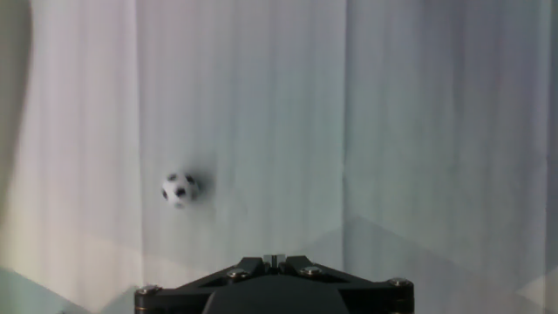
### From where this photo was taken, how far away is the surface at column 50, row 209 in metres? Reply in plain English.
Looking through the camera, the surface at column 50, row 209 is about 0.421 m away.

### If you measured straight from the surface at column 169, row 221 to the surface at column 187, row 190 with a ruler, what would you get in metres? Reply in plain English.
The surface at column 187, row 190 lies at a distance from the surface at column 169, row 221 of about 0.057 m.

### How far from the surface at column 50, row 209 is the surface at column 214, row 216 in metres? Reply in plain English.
The distance from the surface at column 214, row 216 to the surface at column 50, row 209 is 0.173 m.

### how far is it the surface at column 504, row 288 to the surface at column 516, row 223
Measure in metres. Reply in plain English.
Taking depth into account, the surface at column 504, row 288 and the surface at column 516, row 223 are 0.073 m apart.

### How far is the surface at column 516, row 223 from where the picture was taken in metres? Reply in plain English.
The surface at column 516, row 223 appears at a camera distance of 0.436 m.

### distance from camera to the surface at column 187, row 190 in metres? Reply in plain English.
Looking through the camera, the surface at column 187, row 190 is about 0.392 m away.

